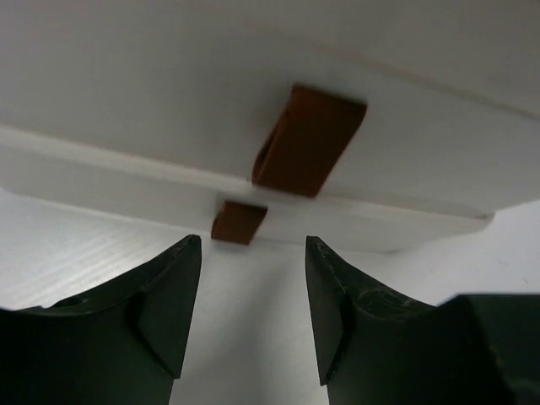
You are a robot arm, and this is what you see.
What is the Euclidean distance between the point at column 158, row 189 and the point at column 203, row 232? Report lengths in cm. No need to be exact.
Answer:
7 centimetres
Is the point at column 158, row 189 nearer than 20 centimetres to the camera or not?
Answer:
Yes
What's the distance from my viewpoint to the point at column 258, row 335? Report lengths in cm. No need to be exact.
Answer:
20 centimetres
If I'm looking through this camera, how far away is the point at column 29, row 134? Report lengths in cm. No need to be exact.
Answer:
11 centimetres
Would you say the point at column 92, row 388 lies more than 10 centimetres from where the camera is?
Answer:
No
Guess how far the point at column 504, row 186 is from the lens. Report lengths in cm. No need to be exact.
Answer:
13 centimetres
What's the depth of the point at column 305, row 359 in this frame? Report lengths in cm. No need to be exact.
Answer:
20 centimetres
